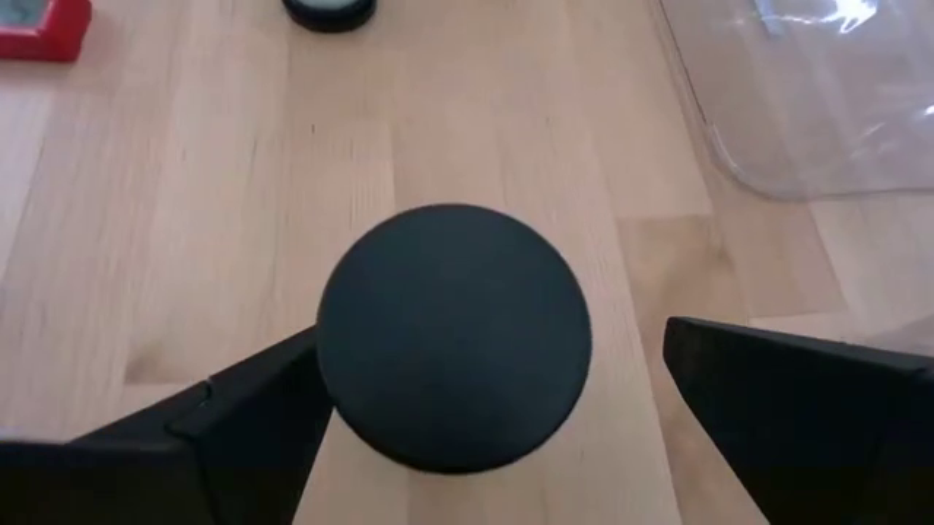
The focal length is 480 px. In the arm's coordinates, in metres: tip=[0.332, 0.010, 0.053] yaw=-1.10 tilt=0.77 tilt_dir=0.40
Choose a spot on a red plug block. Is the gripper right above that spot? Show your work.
Red plug block: at (47, 41)
Spot straight below the gripper: (511, 342)
Offset right in the picture ≈ -0.184 m
Offset up in the picture ≈ 0.136 m
Picture right, in the arm's axes = (cos(yaw), sin(yaw)) = (cos(-1.10), sin(-1.10)) = (0.454, -0.891)
Picture up, in the arm's axes = (-sin(yaw), cos(yaw)) = (0.891, 0.454)
Move = offset right × picture right + offset up × picture up = -0.184 × (0.454, -0.891) + 0.136 × (0.891, 0.454) = (0.038, 0.226) m
Goal = tip + move = (0.332, 0.010) + (0.038, 0.226) = (0.370, 0.236) m
Distance to move = √(0.038² + 0.226²) = 0.229 m
Lined up (within 0.02 m)? 0.229 ≥ 0.02, so no
